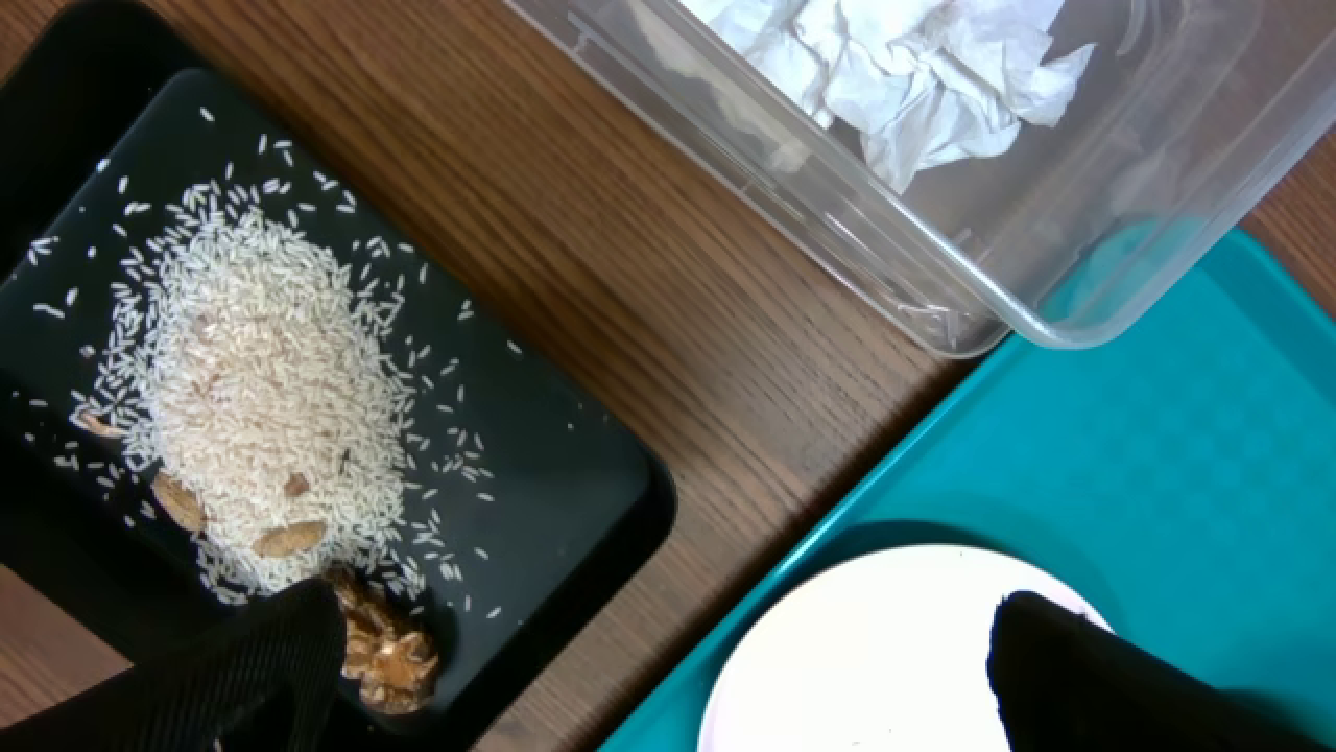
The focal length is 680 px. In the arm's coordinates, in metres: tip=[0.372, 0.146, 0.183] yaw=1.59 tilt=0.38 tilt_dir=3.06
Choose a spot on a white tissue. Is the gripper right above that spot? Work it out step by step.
White tissue: at (925, 69)
Where the gripper would land: (650, 423)
Gap right in the image ≈ 0.091 m
Gap up in the image ≈ 0.127 m
Image right, in the arm's axes = (cos(yaw), sin(yaw)) = (cos(1.59), sin(1.59)) = (-0.019, 1.000)
Image up, in the arm's axes = (-sin(yaw), cos(yaw)) = (-1.000, -0.019)
Move = gap right × image right + gap up × image up = 0.091 × (-0.019, 1.000) + 0.127 × (-1.000, -0.019) = (-0.129, 0.089) m
Goal = tip + move = (0.372, 0.146) + (-0.129, 0.089) = (0.243, 0.235) m
Length of the move = √((-0.129)² + 0.089²) = 0.157 m
Lined up (within 0.02 m)? 0.157 ≥ 0.02, so no
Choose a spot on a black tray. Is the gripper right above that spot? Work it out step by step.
Black tray: at (109, 90)
Where the gripper would land: (650, 423)
Gap right in the image ≈ -0.203 m
Gap up in the image ≈ 0.127 m
Image right, in the arm's axes = (cos(yaw), sin(yaw)) = (cos(1.59), sin(1.59)) = (-0.019, 1.000)
Image up, in the arm's axes = (-sin(yaw), cos(yaw)) = (-1.000, -0.019)
Move = gap right × image right + gap up × image up = -0.203 × (-0.019, 1.000) + 0.127 × (-1.000, -0.019) = (-0.123, -0.205) m
Goal = tip + move = (0.372, 0.146) + (-0.123, -0.205) = (0.249, -0.059) m
Length of the move = √((-0.123)² + (-0.205)²) = 0.239 m
Lined up (within 0.02 m)? 0.239 ≥ 0.02, so no
